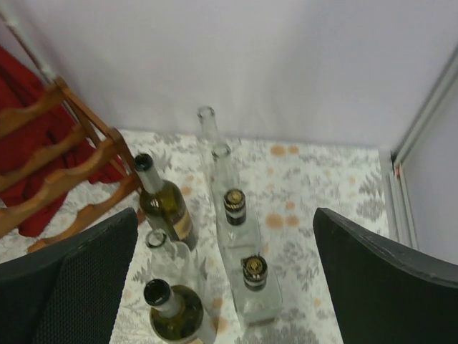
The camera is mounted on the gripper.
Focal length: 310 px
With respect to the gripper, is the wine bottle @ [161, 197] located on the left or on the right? left
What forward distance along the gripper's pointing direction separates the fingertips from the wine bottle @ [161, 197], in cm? 21.1
